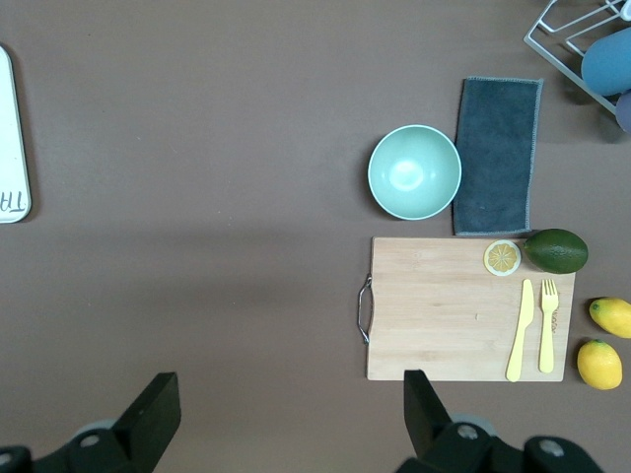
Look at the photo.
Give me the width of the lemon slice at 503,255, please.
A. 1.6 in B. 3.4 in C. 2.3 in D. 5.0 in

C

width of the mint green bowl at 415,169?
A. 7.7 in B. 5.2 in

B

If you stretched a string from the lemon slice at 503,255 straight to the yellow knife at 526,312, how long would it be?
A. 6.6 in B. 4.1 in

B

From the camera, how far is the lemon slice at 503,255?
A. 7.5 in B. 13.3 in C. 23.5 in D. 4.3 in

C

